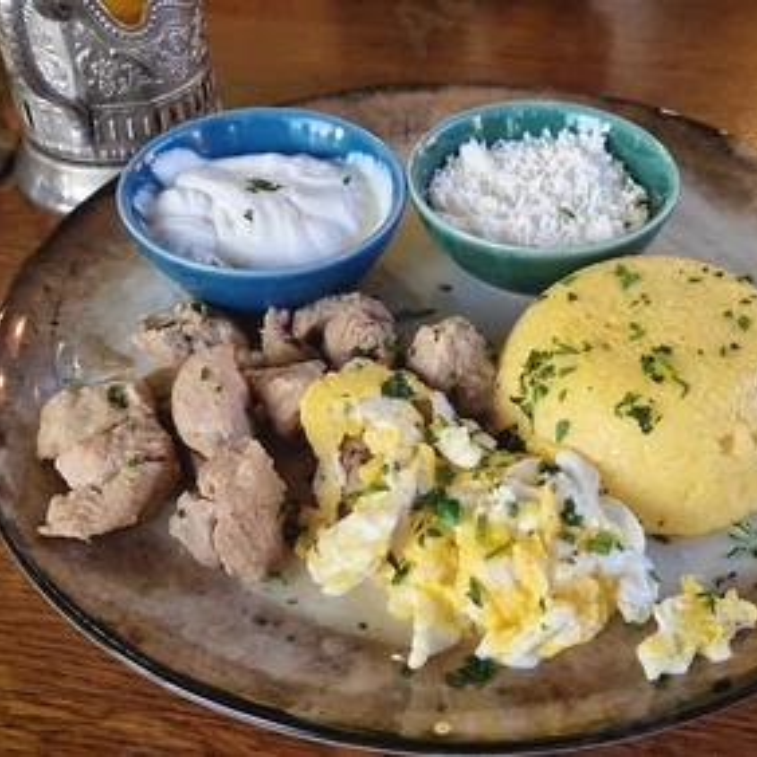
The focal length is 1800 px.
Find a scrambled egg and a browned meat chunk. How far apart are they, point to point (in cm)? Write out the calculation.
Scrambled egg: pixel (476, 532), depth ≈ 49.8 cm
Browned meat chunk: pixel (106, 457), depth ≈ 52.3 cm
Difference in the image plane ≈ 11.0 cm
Depth difference = 52.3 - 49.8 = 2.5 cm
Total distance = √(difference in the image plane² + depth difference²) = √(11.0² + 2.5²) = 11.3 cm
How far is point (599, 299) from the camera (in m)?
0.559
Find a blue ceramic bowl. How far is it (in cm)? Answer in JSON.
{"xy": [245, 143], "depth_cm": 62.6}
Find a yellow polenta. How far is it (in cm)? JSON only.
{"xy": [664, 387], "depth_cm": 53.4}
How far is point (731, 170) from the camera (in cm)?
65.8
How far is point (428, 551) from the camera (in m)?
0.502
